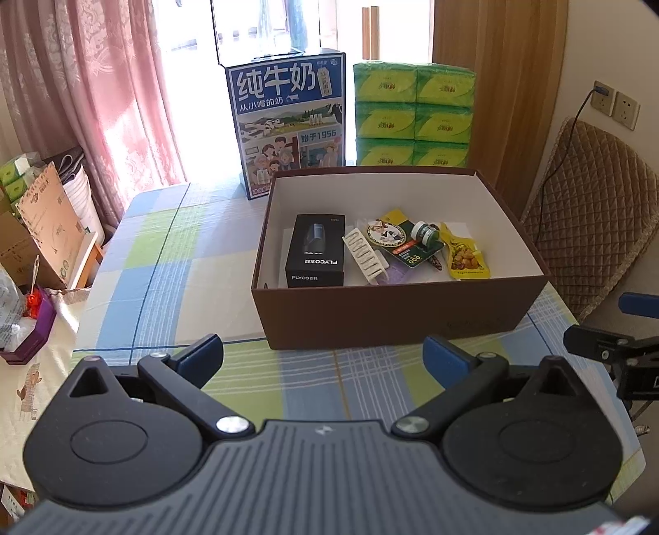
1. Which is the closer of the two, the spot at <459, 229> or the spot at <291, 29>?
spot at <459, 229>
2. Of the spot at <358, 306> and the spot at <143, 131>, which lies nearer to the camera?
spot at <358, 306>
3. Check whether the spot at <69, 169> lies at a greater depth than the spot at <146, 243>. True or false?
True.
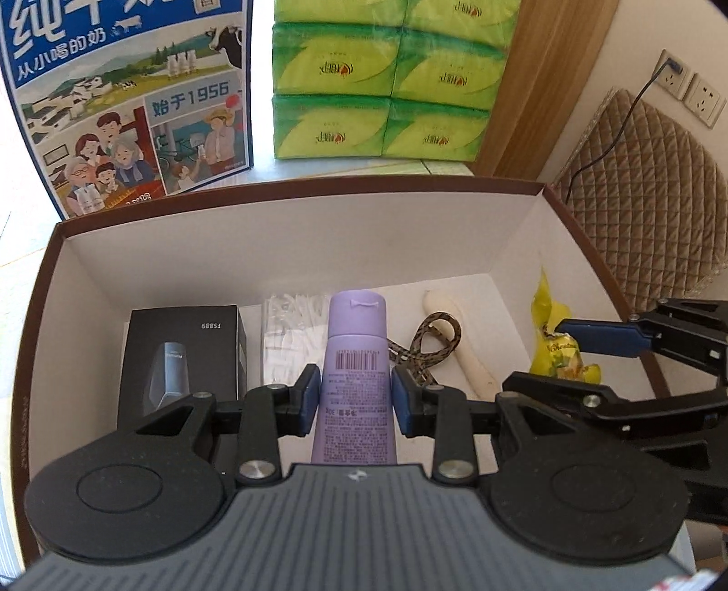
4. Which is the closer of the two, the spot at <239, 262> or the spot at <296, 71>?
spot at <239, 262>
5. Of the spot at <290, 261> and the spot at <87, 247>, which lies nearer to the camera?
spot at <87, 247>
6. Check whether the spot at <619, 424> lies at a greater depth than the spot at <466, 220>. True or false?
False.
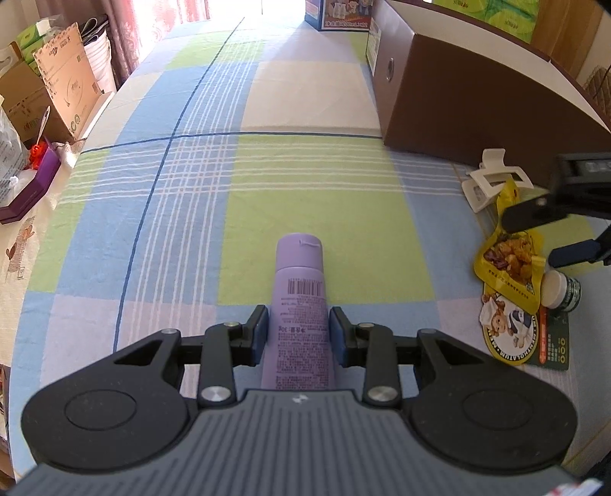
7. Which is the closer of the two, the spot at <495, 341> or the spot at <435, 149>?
spot at <495, 341>
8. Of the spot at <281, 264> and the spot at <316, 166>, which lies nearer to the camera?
spot at <281, 264>
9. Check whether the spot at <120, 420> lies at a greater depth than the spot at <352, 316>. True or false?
False.
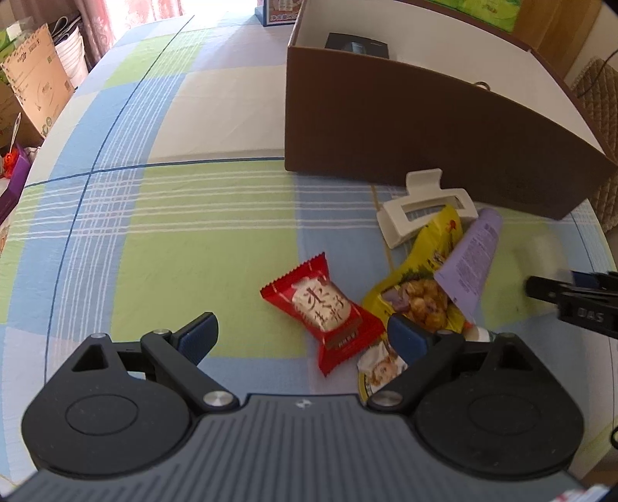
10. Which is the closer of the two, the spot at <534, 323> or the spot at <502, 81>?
spot at <534, 323>
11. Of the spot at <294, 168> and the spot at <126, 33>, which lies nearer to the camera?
spot at <294, 168>
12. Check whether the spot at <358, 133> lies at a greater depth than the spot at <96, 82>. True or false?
False.
